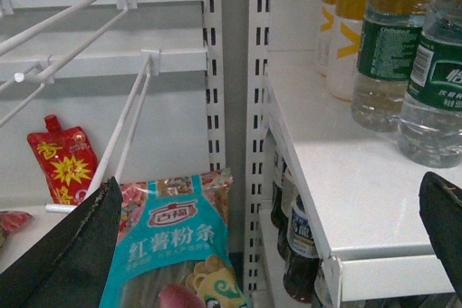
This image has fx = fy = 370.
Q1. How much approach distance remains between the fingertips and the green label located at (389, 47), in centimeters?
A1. roughly 24.8 cm

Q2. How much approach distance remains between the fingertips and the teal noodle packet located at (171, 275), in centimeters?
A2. roughly 21.6 cm

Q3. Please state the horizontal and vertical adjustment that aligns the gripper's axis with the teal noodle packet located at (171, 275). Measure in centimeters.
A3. left by 8.9 cm / down by 34.2 cm

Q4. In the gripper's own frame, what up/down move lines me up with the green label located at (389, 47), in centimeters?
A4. down by 5.0 cm

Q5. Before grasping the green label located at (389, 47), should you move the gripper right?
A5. yes

